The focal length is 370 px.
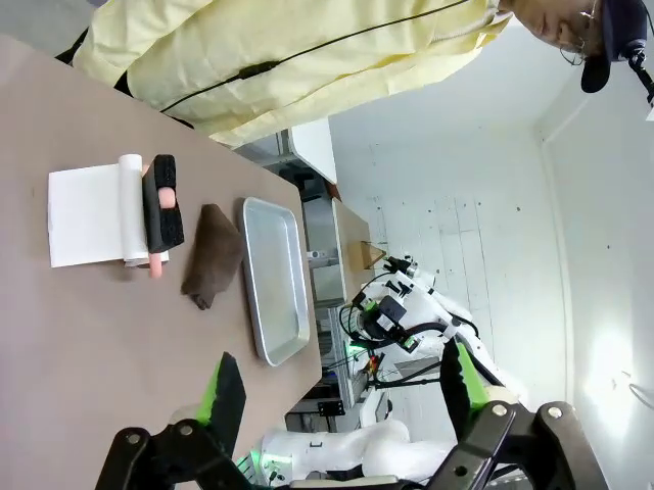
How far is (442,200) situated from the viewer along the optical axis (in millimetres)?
3657

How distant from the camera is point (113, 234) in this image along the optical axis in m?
0.333

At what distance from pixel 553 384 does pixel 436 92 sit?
10.052 ft

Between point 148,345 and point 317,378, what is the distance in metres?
0.702

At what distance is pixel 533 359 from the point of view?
327.4cm

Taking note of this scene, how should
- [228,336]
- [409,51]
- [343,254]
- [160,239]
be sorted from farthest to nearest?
[343,254]
[228,336]
[409,51]
[160,239]

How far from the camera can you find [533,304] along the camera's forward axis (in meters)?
3.332

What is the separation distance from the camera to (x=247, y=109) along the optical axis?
60.3 cm

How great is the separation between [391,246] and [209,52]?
11.092ft

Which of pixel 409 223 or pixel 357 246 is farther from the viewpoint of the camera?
pixel 409 223

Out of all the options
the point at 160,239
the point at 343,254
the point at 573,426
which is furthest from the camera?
the point at 343,254

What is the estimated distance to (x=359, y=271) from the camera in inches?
87.49

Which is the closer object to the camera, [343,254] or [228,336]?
[228,336]

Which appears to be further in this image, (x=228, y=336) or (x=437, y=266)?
(x=437, y=266)

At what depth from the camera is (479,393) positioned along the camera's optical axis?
10.0cm

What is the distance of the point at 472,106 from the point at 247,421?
11.216ft

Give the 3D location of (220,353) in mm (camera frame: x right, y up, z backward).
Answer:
(-194, -154, -602)

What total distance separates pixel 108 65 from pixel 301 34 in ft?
0.965

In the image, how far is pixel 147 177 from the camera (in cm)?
31.7

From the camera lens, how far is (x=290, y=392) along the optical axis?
864mm

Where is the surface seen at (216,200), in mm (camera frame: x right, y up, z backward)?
(-220, 119, -663)

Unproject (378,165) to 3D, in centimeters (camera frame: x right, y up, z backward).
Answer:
(48.2, 104.9, -383.0)

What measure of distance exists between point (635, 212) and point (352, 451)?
89.79 inches
